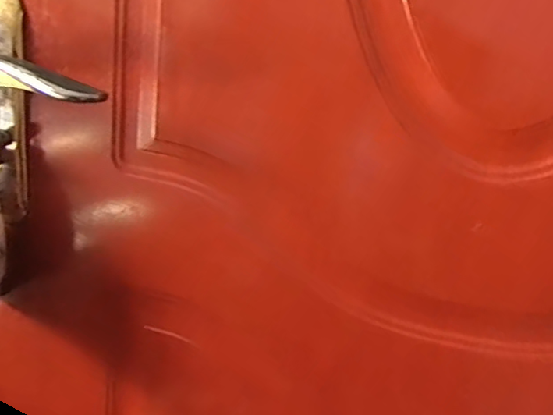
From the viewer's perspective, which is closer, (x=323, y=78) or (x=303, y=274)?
(x=323, y=78)

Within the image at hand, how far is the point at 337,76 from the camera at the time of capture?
373mm

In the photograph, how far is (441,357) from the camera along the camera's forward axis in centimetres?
40.5

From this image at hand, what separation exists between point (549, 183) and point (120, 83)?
0.983ft

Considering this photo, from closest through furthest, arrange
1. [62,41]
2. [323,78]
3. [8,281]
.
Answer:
[323,78] → [62,41] → [8,281]

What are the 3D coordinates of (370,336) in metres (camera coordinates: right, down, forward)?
(0.069, 0.094, 0.415)

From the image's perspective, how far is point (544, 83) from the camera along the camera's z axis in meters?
0.34

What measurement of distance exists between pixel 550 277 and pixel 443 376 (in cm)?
10.2

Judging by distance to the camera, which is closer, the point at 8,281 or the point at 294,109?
the point at 294,109

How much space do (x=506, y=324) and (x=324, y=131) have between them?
0.18 m

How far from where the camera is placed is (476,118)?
357 millimetres

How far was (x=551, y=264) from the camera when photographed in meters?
0.37

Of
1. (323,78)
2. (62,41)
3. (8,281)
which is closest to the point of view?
(323,78)

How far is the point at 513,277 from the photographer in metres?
0.38

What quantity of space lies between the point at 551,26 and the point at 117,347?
0.40 metres

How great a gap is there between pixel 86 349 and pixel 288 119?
10.78 inches

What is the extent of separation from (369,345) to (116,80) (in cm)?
26.8

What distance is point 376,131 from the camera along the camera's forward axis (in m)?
0.38

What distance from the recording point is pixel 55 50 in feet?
1.38

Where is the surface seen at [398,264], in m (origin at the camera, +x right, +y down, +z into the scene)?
(0.085, 0.039, 0.395)

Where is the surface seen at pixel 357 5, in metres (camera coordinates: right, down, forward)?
(0.051, -0.127, 0.356)

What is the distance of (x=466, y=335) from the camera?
39.6cm
